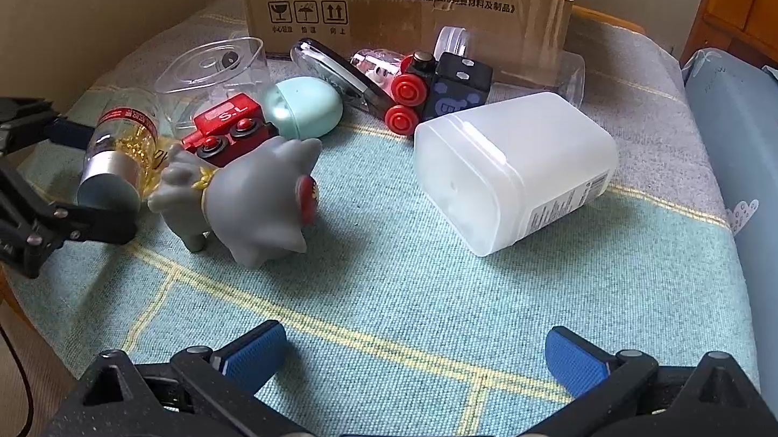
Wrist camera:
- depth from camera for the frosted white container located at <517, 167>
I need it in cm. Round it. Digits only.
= 15
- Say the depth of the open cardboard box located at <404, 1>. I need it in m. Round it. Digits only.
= 0.24
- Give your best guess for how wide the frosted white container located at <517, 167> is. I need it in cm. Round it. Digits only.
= 6
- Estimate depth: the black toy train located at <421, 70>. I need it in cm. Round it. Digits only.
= 20
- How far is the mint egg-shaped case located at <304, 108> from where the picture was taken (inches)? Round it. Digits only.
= 8
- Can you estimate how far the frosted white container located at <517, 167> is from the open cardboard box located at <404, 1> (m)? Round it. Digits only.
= 0.16
